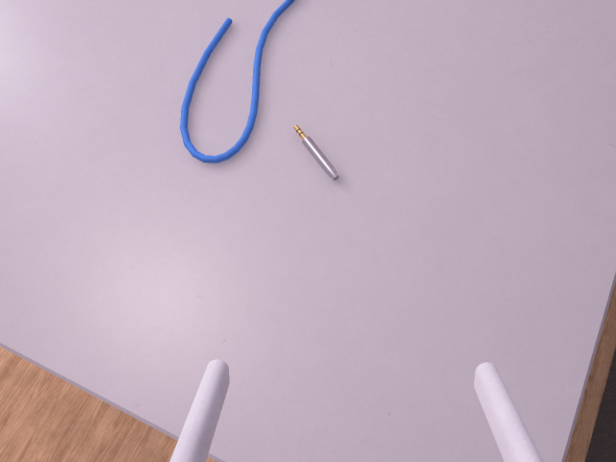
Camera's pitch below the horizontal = 64 deg
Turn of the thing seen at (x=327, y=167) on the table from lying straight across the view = 58 deg
